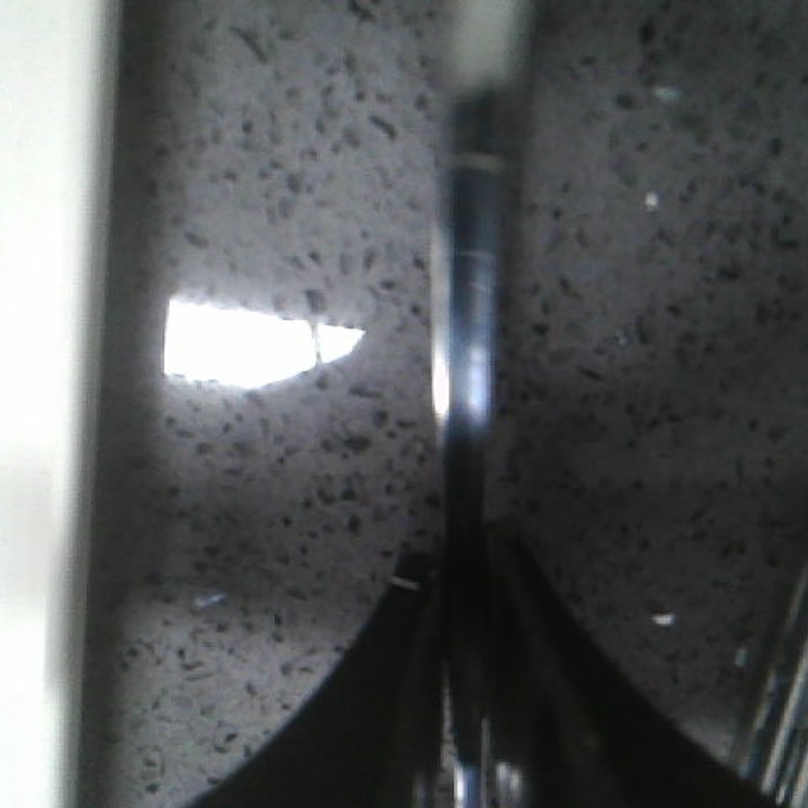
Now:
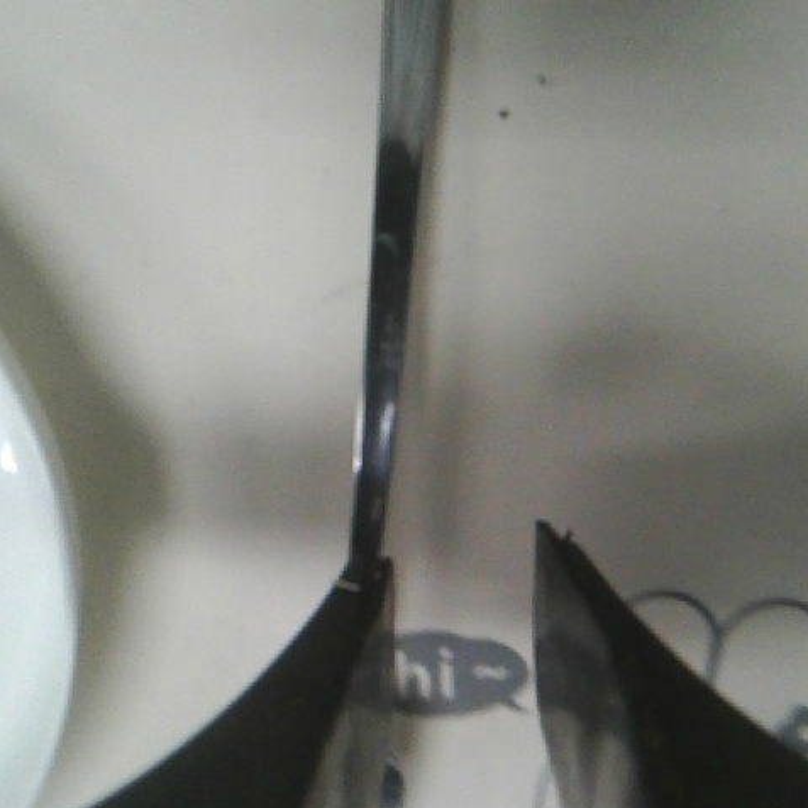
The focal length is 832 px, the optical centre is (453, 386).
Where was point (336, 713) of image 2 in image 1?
on the gripper
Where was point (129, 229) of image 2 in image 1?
out of view
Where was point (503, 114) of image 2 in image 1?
out of view
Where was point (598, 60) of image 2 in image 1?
out of view
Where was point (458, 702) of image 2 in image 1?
out of view
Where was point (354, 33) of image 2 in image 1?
out of view
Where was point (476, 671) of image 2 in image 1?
out of view
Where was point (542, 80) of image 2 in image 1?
out of view
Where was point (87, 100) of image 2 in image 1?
out of view
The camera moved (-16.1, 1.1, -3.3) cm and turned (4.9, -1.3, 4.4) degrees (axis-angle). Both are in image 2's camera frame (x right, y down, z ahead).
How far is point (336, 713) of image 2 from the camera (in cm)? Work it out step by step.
In image 1: it moves with the camera, so can't triangulate
Estimated depth: about 7.5 cm
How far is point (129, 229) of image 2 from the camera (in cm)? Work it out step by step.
In image 1: out of view, so can't triangulate
Estimated depth: about 14.2 cm
